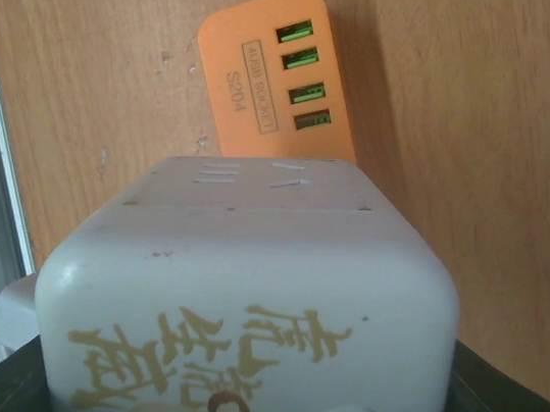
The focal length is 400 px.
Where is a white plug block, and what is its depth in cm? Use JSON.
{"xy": [238, 288], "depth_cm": 5.2}
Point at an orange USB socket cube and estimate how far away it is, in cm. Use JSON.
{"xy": [266, 47], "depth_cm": 14.1}
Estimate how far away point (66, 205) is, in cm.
21.3
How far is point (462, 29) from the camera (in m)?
0.150
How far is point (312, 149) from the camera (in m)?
0.142
